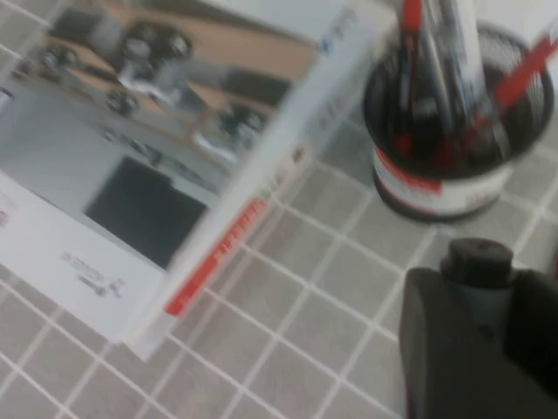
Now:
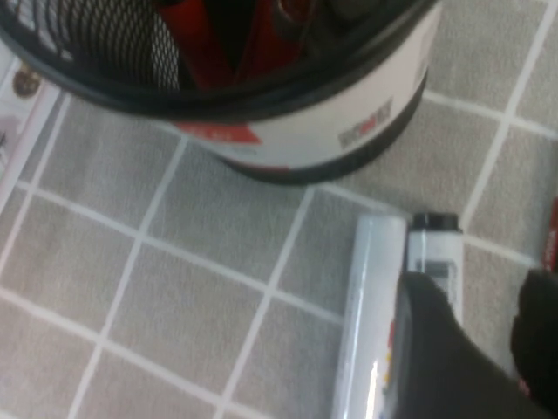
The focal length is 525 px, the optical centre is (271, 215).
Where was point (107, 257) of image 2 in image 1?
[321, 246]
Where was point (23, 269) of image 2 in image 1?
[273, 245]
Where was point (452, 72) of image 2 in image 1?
[515, 186]
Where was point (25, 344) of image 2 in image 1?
[268, 283]
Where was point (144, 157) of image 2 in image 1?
[348, 200]
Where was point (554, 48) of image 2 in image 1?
out of view
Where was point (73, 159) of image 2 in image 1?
[310, 195]
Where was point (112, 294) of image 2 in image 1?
[321, 265]
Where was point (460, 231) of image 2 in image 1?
[511, 260]
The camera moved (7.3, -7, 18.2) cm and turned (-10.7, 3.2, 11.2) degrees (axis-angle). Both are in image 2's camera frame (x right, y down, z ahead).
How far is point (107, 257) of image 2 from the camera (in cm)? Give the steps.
Same point in image 1: (321, 246)
Lens distortion: small
With the camera's turn undone = (321, 246) rotated by (10.7, -3.2, -11.2) degrees = (287, 141)
Parallax in x = 287 − 107 = 180 px
Pixels from centre = 287 − 271 = 16 px
Depth = (focal length × move right − pixels from centre × move ahead) / parallax = (525 × 7.3 − 16 × 18.2) / 180 = (3832.5 − 291.2) / 180 = 3541.3 / 180 = 19.7 cm
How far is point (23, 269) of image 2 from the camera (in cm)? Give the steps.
Same point in image 1: (273, 245)
Lens distortion: small
With the camera's turn undone = (273, 245) rotated by (10.7, -3.2, -11.2) degrees = (240, 149)
Parallax in x = 240 − 23 = 217 px
Pixels from centre = 240 − 271 = -31 px
Depth = (focal length × move right − pixels from centre × move ahead) / parallax = (525 × 7.3 − (-31) × 18.2) / 217 = (3832.5 − (-564.2)) / 217 = 4396.7 / 217 = 20.3 cm
